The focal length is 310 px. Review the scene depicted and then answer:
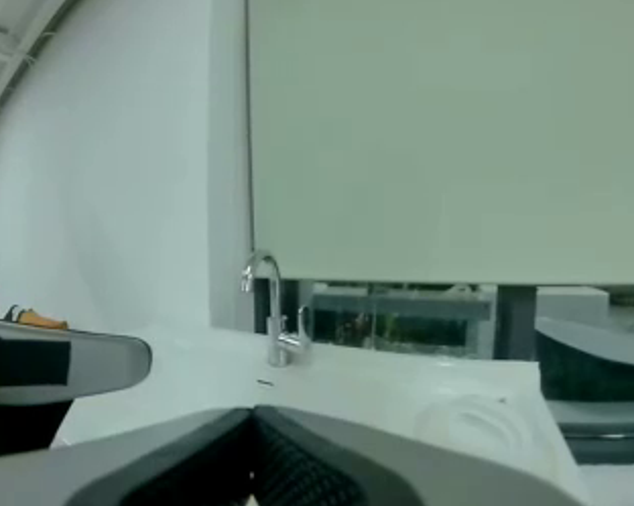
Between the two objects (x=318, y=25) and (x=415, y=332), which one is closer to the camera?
(x=318, y=25)

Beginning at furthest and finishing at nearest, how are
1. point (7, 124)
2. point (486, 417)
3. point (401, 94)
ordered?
point (7, 124) > point (401, 94) > point (486, 417)

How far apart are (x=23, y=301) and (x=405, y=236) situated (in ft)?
7.78

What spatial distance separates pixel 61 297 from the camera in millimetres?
1215

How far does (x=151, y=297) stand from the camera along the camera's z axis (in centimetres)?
90.7

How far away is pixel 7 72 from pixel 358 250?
3.13m

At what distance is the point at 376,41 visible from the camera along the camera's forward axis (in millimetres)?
782

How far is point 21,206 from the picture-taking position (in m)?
1.50

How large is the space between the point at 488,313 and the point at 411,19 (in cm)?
104.2

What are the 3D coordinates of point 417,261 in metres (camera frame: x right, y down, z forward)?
(0.251, 0.020, 0.769)

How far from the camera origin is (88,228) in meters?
1.08

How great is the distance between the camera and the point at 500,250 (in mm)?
692

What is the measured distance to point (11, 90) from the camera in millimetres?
1808

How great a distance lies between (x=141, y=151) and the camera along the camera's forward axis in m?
0.92

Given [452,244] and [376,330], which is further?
[376,330]

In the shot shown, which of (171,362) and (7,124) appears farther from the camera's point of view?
(7,124)

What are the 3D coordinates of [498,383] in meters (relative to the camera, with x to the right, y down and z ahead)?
(0.326, 0.224, 0.497)

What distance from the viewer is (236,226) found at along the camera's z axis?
92.3cm

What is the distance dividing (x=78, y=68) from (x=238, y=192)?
1.28 metres

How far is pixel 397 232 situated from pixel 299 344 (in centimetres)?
37.8

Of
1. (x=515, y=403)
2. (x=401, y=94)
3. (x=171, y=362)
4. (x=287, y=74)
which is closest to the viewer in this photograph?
(x=515, y=403)

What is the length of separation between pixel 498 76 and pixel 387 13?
36.1 centimetres

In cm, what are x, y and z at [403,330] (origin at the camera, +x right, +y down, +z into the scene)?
(37.7, 33.0, 131.6)
